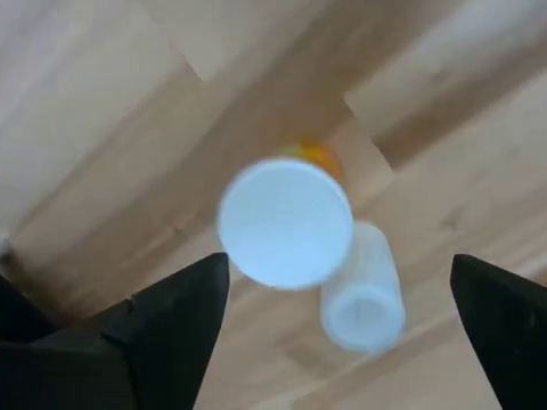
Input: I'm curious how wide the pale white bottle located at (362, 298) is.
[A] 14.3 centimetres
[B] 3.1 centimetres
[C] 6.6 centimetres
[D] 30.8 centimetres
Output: [B] 3.1 centimetres
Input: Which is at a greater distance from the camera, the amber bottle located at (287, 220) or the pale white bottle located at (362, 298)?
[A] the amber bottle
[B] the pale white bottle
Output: [B] the pale white bottle
